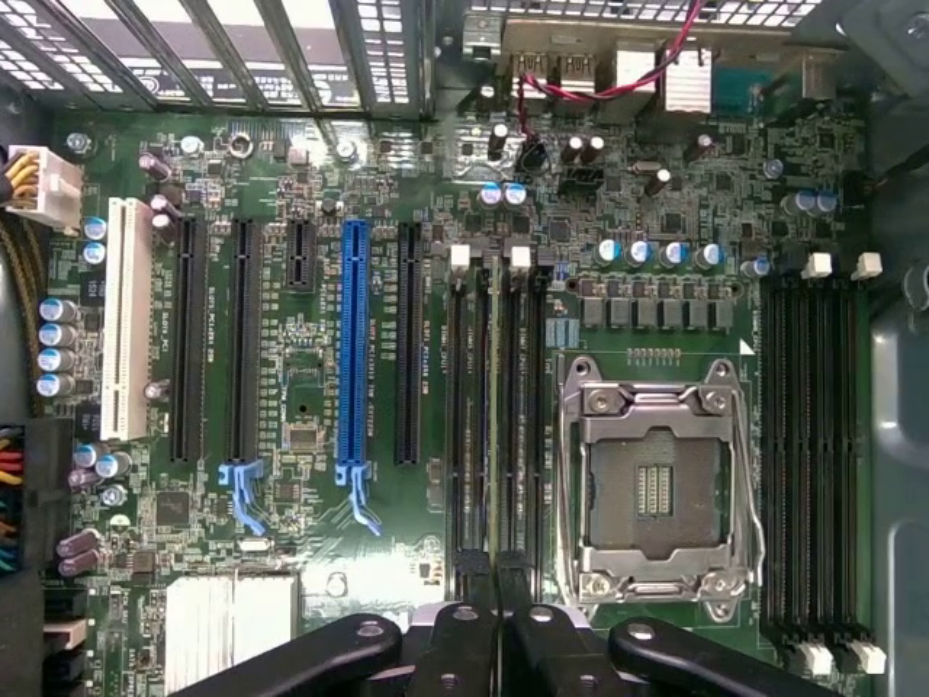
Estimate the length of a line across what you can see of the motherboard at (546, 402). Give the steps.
Physical size ≈ 32.0 cm
Edges: (47, 407), (867, 400)
Size in pixels = √((867 − 47)² + (407 − 400)²) = 820 px
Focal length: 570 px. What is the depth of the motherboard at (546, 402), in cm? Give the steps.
Depth = focal length × physical size ÷ size in pixels = 570 × 32.0 ÷ 820 = 22.2 cm
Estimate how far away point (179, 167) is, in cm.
21.8
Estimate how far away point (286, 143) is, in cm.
22.1
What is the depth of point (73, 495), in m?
0.211
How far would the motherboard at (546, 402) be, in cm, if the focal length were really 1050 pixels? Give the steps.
Depth = focal length × physical size ÷ size in pixels = 1050 × 32.0 ÷ 820 = 41.0 cm
